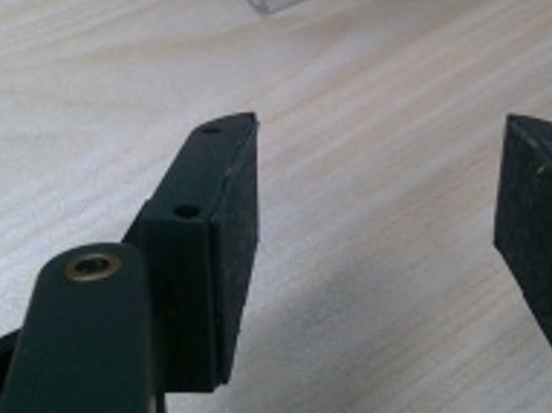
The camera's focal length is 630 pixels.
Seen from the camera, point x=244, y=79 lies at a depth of 159 millimetres.
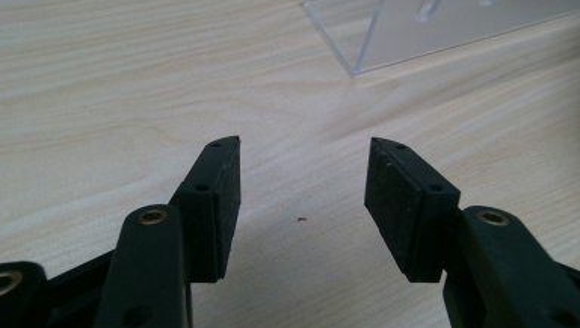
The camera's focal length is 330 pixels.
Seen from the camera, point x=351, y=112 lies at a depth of 160 millimetres.
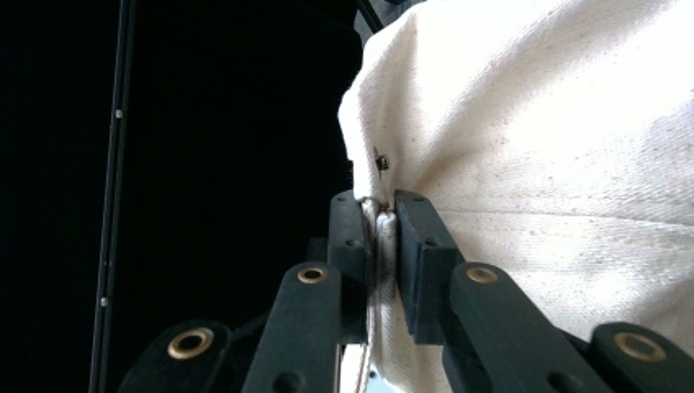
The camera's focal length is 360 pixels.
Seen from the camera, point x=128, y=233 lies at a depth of 1034 millimetres.
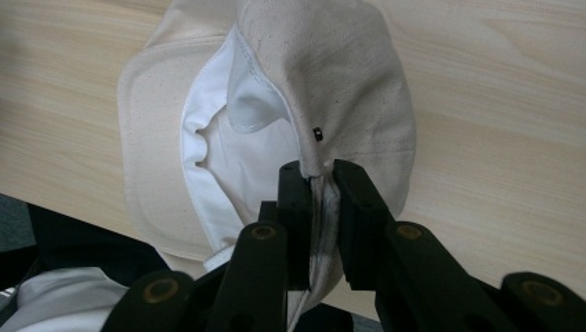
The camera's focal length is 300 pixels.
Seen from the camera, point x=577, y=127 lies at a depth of 214 millimetres.
